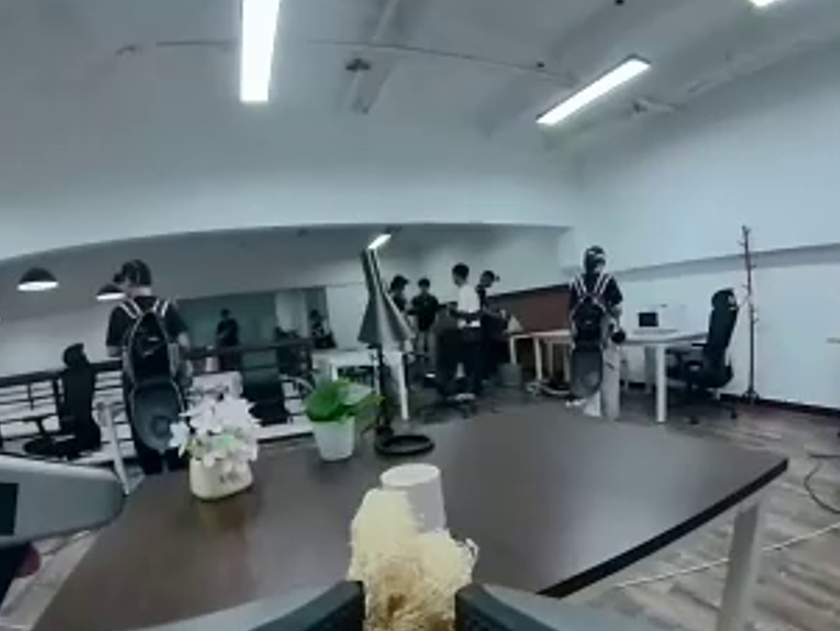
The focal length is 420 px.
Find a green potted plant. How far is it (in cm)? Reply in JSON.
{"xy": [341, 406], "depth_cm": 96.0}
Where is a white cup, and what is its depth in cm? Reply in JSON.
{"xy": [414, 481], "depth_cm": 55.2}
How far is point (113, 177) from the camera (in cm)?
308.5
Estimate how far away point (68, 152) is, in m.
2.854
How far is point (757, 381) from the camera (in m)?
3.173
